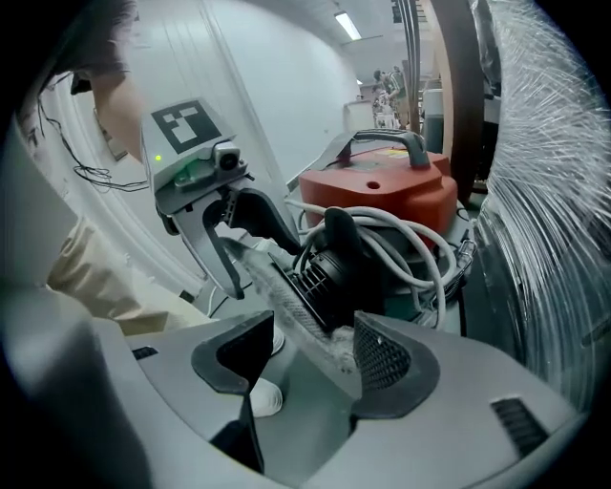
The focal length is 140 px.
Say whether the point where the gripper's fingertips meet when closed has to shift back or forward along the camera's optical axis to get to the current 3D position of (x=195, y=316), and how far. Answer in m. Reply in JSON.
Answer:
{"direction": "forward", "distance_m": 0.249}

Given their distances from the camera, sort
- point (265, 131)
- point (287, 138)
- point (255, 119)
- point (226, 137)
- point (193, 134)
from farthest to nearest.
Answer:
point (287, 138), point (265, 131), point (255, 119), point (226, 137), point (193, 134)

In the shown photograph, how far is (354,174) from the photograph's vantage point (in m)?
0.146

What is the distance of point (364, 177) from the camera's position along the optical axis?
13.6 cm

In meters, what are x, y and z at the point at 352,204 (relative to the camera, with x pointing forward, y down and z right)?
(0.128, -0.035, 0.040)

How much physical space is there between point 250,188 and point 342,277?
13.6 cm

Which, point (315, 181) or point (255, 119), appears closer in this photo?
point (315, 181)

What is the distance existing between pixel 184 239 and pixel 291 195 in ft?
4.258

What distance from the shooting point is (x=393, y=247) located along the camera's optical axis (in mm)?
117

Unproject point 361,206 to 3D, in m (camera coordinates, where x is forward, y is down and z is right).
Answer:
(0.115, -0.030, 0.043)

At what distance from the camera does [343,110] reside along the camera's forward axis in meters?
2.273

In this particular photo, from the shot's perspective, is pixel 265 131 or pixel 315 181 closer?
pixel 315 181

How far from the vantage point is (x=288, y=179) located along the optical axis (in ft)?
4.489

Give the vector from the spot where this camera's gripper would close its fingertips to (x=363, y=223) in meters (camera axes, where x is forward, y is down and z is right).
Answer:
(0.009, -0.069, 0.052)

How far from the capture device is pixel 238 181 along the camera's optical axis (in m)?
0.148

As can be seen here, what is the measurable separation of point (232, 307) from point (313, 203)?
2.055 ft

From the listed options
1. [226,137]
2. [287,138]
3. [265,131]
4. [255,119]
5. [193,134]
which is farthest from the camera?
[287,138]

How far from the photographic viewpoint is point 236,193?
0.476 ft

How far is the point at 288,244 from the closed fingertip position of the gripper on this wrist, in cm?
8.0

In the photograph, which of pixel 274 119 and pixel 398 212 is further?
pixel 274 119

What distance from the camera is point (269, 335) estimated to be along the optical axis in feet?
0.279

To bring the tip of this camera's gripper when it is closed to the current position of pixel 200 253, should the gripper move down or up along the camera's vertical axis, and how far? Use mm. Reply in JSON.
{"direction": "up", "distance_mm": 44}

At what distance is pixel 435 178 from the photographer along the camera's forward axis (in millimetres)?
114

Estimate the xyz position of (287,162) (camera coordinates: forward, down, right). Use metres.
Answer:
(1.332, -0.804, -0.220)

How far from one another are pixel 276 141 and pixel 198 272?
125.5cm

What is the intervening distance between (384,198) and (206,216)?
6.46 inches

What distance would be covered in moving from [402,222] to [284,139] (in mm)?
1561
